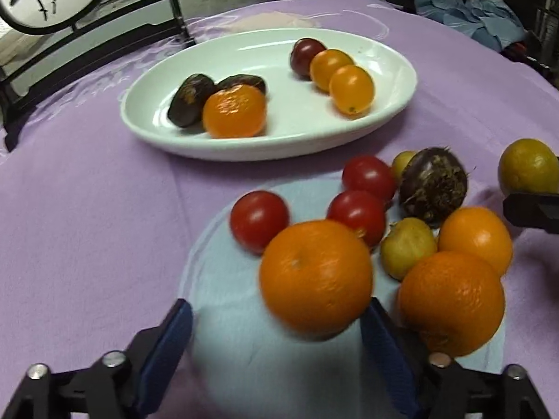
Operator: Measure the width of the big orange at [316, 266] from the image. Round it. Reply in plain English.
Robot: Close to 4 centimeters.
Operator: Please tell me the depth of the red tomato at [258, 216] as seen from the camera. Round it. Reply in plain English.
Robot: Its depth is about 13 centimeters.
